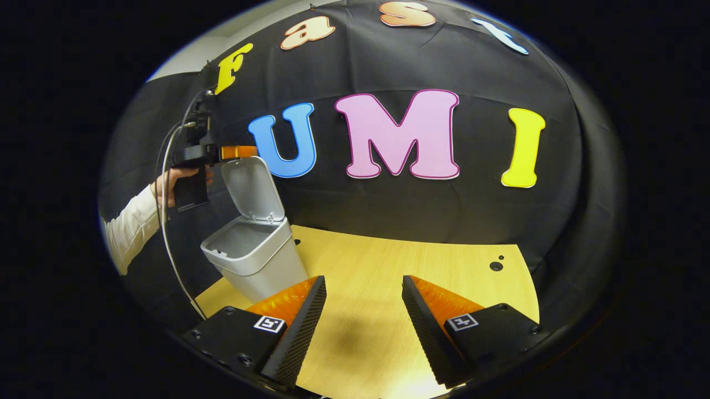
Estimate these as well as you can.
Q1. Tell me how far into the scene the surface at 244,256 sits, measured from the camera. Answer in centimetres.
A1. Somewhere near 30.2 centimetres.

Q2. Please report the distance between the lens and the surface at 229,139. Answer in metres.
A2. That's 0.698 metres.

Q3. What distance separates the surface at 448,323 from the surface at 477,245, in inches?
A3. Roughly 29.2 inches.

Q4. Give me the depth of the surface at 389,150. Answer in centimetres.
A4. About 52.2 centimetres from the camera.

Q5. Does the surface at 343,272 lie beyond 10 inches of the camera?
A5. Yes.

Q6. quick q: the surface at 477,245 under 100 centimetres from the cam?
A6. Yes.

